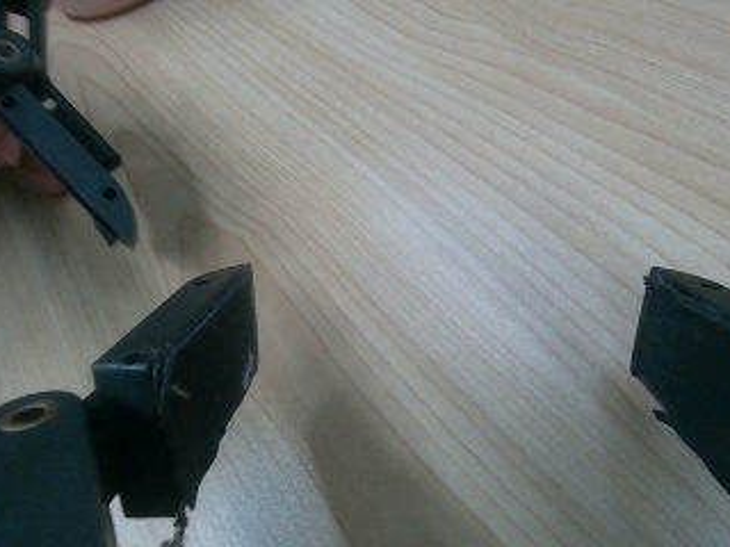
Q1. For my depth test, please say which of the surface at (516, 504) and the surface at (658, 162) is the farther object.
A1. That's the surface at (658, 162).

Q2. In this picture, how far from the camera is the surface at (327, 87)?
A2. Estimated at 18.2 cm.

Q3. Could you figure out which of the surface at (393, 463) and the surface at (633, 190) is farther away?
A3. The more distant is the surface at (633, 190).

